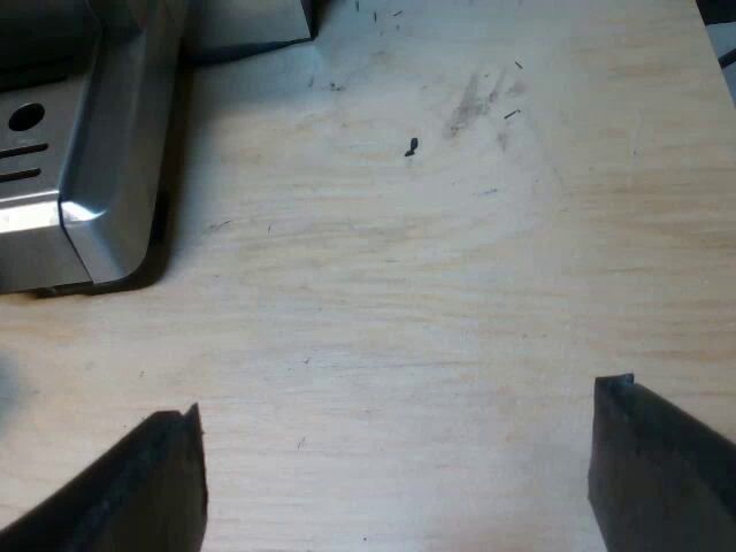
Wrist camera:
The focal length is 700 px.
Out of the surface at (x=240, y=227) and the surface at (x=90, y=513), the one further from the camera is the surface at (x=240, y=227).
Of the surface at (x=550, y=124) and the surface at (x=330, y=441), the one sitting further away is the surface at (x=550, y=124).
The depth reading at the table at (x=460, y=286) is 0.326 m.
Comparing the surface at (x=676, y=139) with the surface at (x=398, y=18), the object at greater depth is the surface at (x=398, y=18).
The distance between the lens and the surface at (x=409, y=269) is 0.335 m.
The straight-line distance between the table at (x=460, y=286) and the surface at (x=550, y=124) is 0.108 m.
